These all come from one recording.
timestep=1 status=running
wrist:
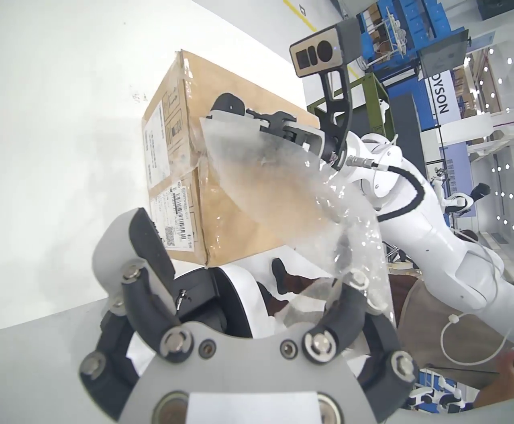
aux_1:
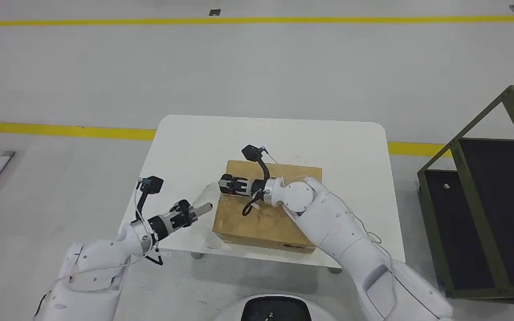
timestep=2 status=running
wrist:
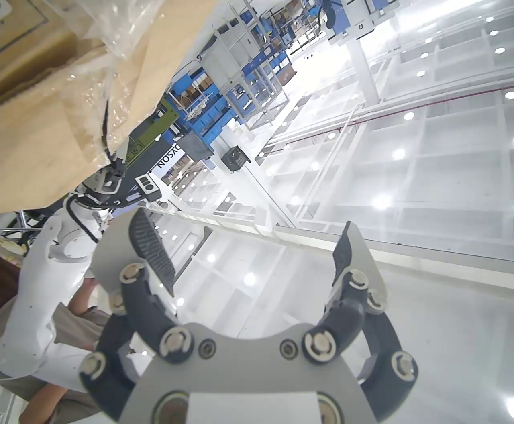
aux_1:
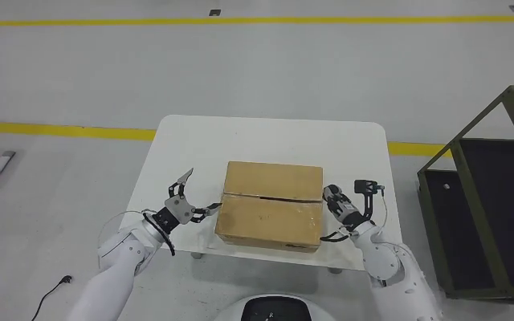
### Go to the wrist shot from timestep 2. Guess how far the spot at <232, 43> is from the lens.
Maybe 350.7 cm.

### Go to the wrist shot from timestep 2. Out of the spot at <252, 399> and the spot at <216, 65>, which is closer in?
Pretty sure it's the spot at <252, 399>.

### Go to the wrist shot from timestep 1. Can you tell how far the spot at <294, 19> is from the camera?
212.7 cm or so.

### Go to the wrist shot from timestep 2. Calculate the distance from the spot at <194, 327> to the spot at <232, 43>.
Just about 479.4 cm.

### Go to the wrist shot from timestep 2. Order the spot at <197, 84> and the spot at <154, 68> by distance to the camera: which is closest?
The spot at <154, 68> is closer.

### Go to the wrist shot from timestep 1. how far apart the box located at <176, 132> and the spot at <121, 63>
Around 22.7 cm, point to point.

